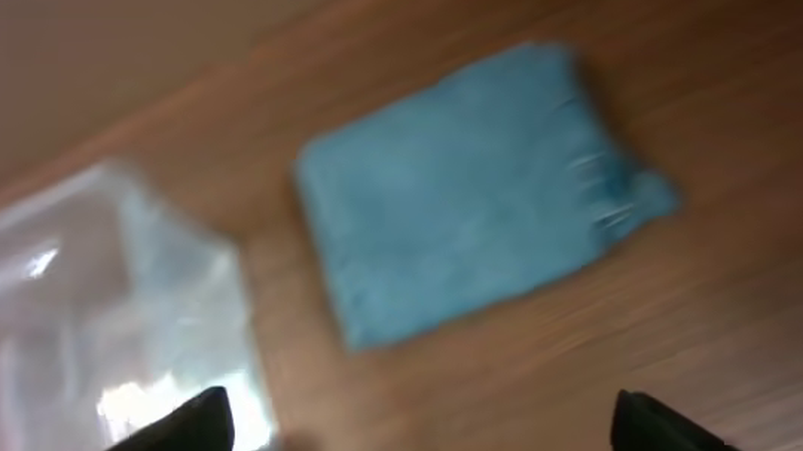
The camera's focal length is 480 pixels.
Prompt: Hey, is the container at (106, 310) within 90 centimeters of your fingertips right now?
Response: Yes

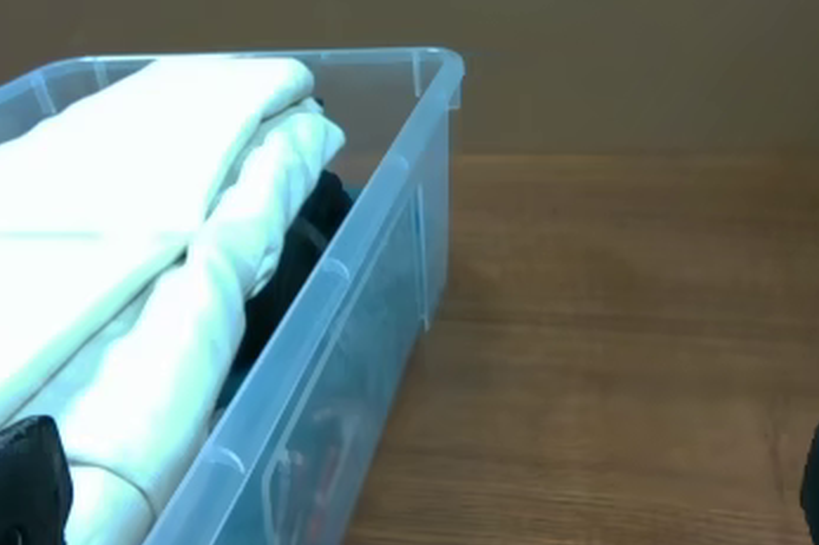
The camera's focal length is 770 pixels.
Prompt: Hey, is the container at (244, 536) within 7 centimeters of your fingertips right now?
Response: No

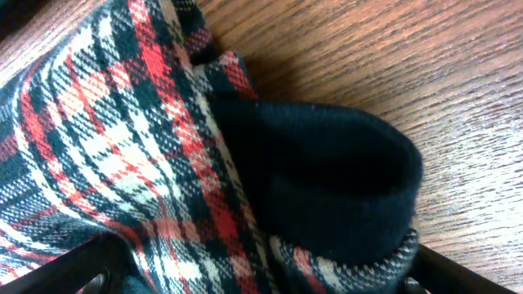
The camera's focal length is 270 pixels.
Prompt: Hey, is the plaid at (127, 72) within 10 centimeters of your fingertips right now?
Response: Yes

